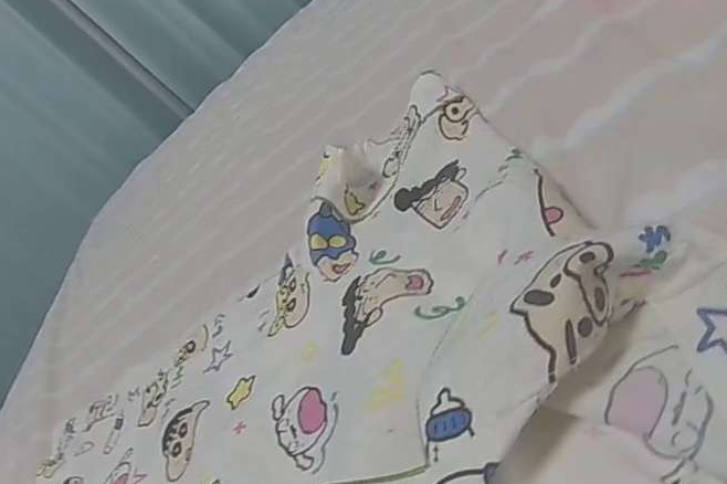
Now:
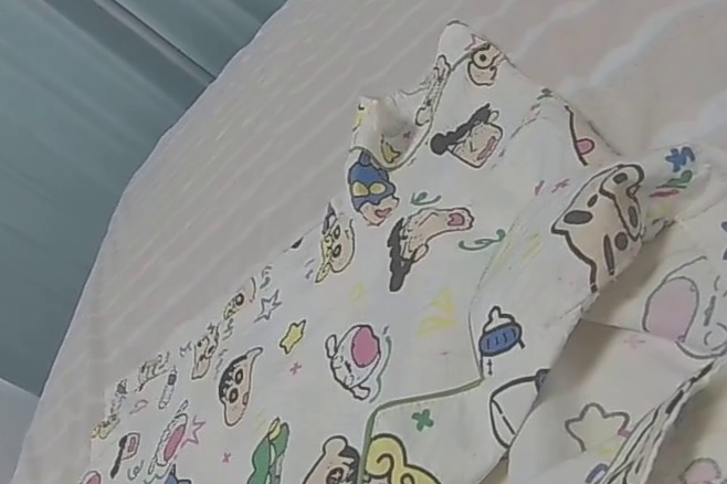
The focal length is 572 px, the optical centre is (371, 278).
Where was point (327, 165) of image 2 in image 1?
[289, 212]
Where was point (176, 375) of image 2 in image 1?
[123, 419]
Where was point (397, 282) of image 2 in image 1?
[349, 345]
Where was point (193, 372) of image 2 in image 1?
[140, 419]
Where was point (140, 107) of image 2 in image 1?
[119, 136]
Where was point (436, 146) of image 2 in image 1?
[400, 201]
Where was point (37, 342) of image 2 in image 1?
[0, 365]
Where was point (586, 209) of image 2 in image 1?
[548, 290]
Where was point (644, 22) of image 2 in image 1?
[624, 83]
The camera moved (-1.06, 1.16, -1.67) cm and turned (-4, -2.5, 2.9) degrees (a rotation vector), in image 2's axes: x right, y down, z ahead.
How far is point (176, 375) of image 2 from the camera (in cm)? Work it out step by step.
Match in image 1: (123, 419)
Lens distortion: too large to triangulate
Estimated depth ≈ 46.9 cm
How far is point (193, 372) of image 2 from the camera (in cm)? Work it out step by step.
Match in image 1: (140, 419)
Lens distortion: too large to triangulate
Estimated depth ≈ 44.2 cm
